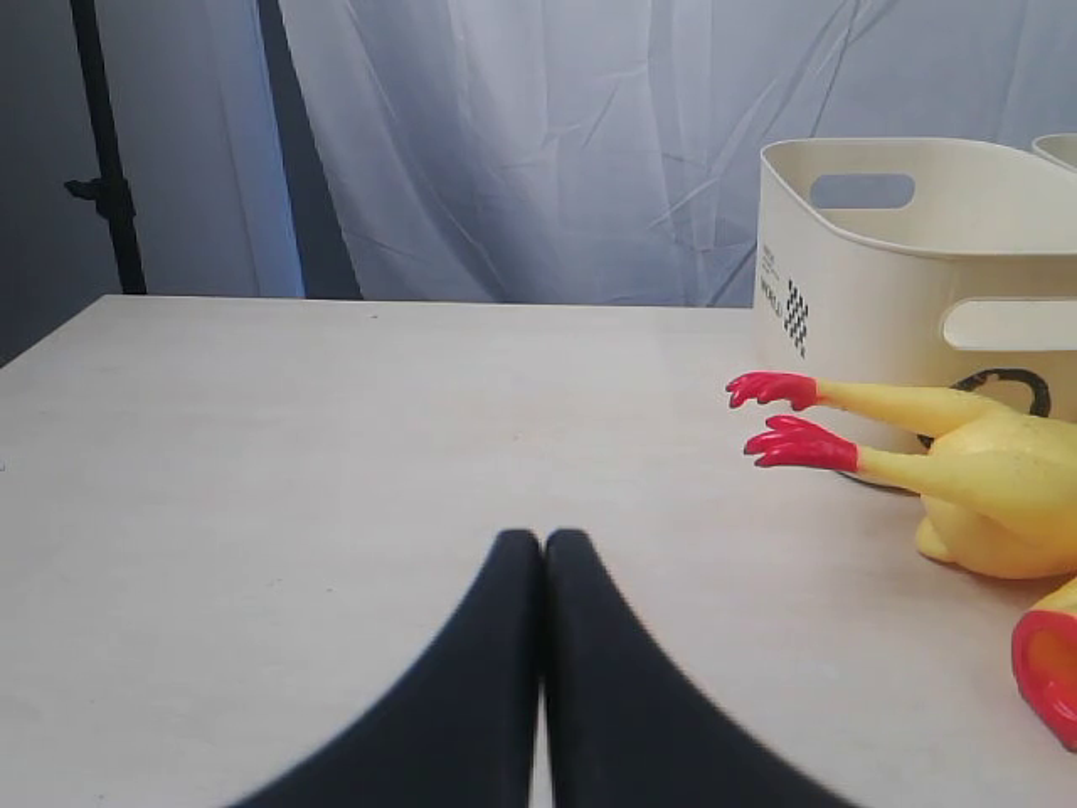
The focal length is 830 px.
- Suppose you stand behind the camera facing the same way. Which shoulder, right or left, is the red feet seen at x=795, y=441 closer to?
- Right.
- If I push the dark stand seen at x=110, y=192 from its right side, will it move away from the centre or toward the centre of the photo?
- Away from the centre.
- Cutting a strip off one side of this photo to lose the small rubber chicken seen at x=993, y=480 but keep the red feet seen at x=795, y=441, which side should I cut, right or left?
- Right.
- Suppose the image is cut in two down the middle and only the right piece is saved. Is the part of the dark stand seen at x=110, y=192 in the saved piece?
- No.
